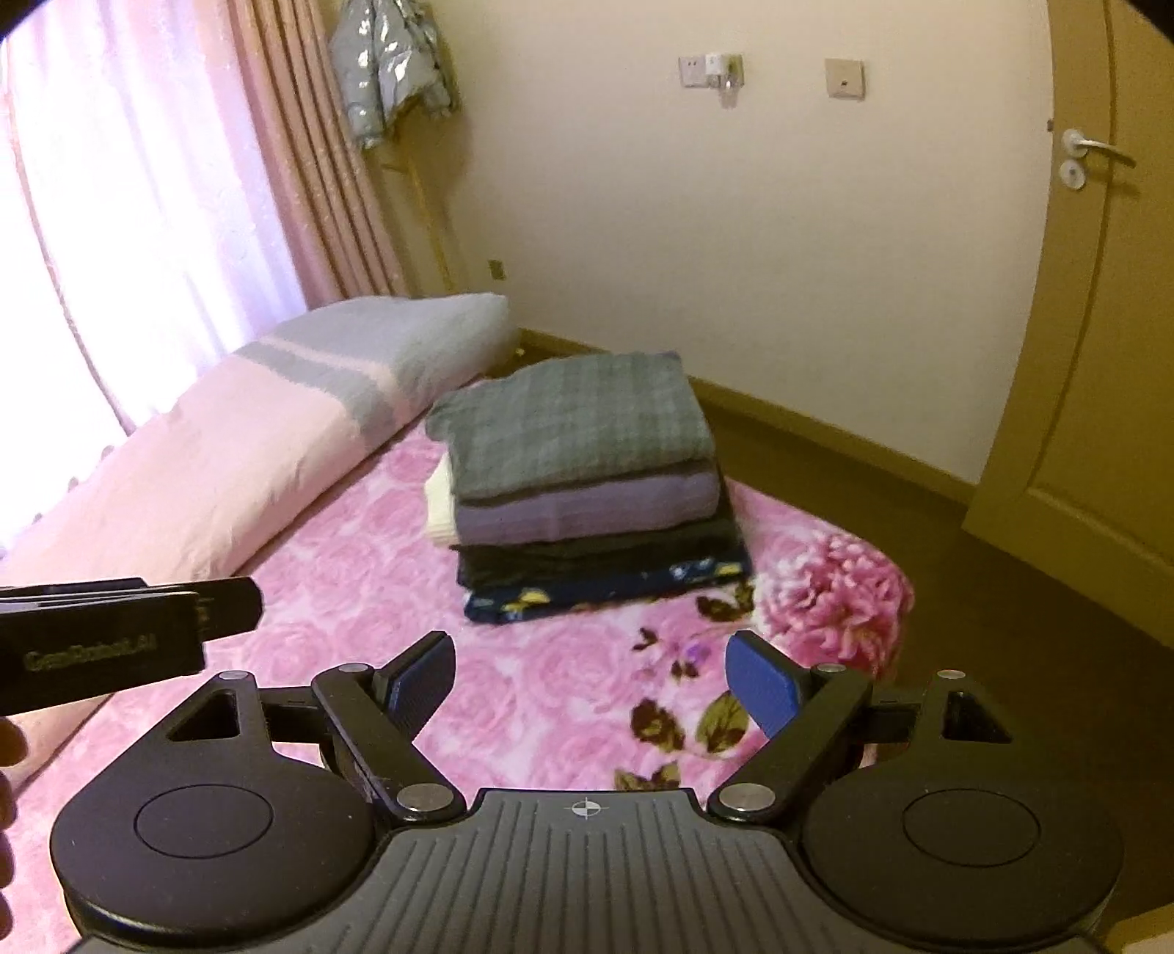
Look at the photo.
Q1. Which of the image's two halves, left or right, should you print if you want the part of the pillow at x=213, y=475 in the print?
a: left
b: right
A1. a

Q2. Is the pillow at x=213, y=475 closest to the right or left edge of the photo?
a: left
b: right
A2. a

